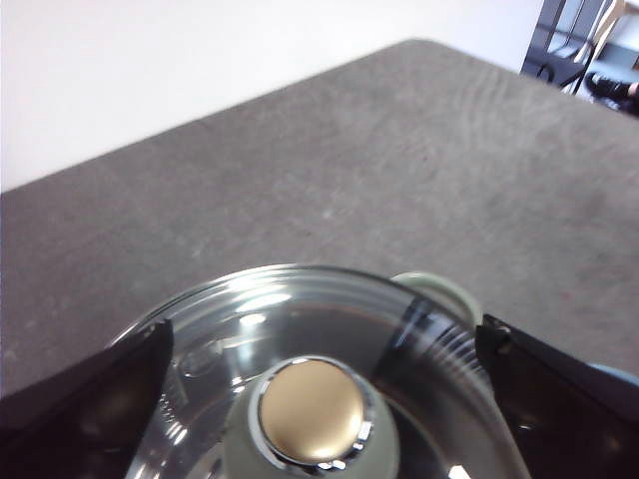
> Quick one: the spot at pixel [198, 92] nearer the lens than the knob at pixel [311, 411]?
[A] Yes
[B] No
[B]
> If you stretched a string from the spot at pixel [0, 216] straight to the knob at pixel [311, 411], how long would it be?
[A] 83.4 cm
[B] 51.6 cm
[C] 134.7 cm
[B]
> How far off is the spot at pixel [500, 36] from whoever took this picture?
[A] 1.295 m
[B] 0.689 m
[A]
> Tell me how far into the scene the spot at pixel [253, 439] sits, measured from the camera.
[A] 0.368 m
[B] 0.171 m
[B]
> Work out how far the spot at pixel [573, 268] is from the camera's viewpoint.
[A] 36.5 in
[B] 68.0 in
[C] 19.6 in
[C]
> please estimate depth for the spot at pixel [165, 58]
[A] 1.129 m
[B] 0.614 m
[B]
